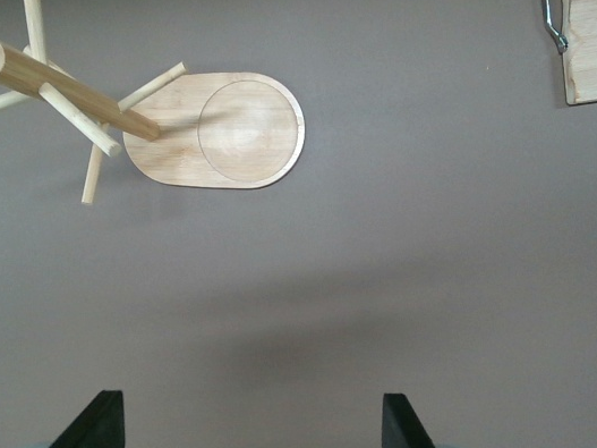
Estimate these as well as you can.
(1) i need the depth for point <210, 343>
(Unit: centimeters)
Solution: 54.6 cm
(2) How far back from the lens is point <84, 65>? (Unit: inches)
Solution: 20.7 in
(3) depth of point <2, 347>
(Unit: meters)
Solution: 0.546 m
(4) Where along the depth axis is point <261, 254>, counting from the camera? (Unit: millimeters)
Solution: 540 mm
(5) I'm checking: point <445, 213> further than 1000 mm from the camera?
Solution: Nope
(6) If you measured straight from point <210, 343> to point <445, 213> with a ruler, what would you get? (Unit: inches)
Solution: 13.1 in
